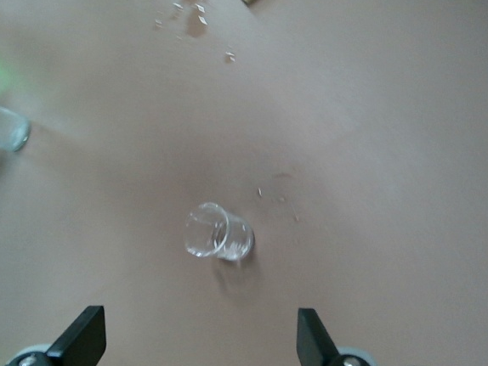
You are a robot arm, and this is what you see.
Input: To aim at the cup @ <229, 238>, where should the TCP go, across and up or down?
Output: right by 16mm / up by 2mm
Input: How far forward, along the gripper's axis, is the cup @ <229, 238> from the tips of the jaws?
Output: 147mm
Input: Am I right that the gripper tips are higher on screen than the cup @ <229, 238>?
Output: no
